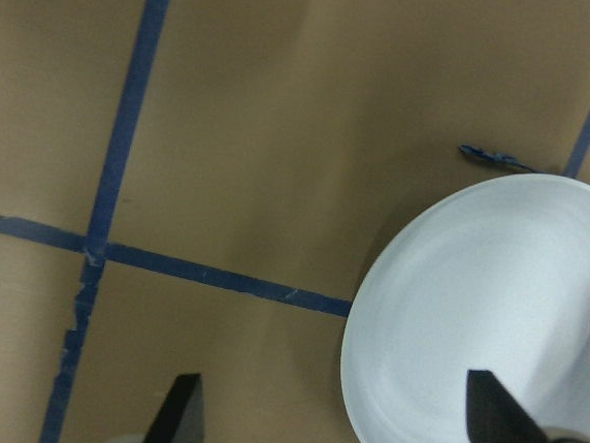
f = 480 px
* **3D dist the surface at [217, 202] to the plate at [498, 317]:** 19 cm
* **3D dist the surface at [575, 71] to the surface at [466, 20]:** 8 cm
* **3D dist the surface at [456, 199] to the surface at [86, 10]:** 22 cm
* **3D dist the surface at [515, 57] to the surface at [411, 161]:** 9 cm
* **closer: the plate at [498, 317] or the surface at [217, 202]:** the surface at [217, 202]
